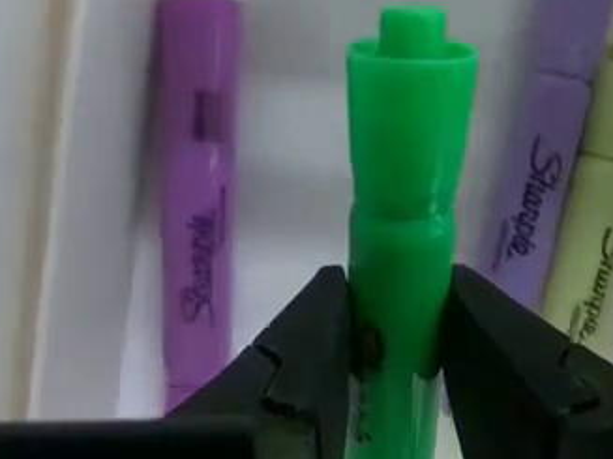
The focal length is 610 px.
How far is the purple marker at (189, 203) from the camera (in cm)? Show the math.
Real size ~ 1.6 cm
Edges: (162, 203), (233, 203)
Apparent size = 233 - 162 = 71 px
Depth = focal length * real size / apparent size = 610 * 1.6 / 71 = 13.7 cm
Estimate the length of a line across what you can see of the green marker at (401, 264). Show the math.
Real size ~ 1.6 cm
Edges: (349, 264), (450, 265)
Apparent size = sqrt((450 - 349)**2 + (265 - 264)**2) = 101 px
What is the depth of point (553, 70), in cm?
14.7
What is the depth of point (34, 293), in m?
0.148
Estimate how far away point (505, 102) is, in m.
0.158
